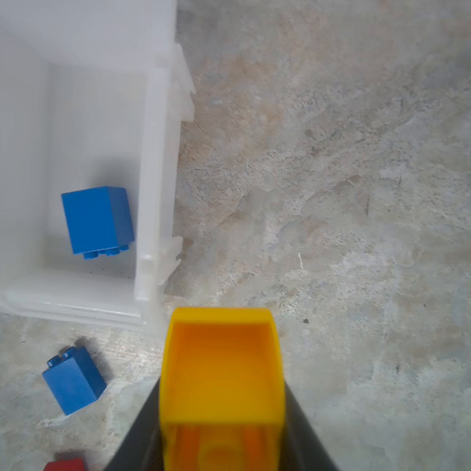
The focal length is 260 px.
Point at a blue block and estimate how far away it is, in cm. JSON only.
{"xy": [74, 380], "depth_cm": 20.9}
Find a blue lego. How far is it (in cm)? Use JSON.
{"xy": [97, 213], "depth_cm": 17.2}
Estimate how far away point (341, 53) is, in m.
0.184
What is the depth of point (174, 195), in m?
0.194
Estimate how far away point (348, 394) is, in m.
0.210
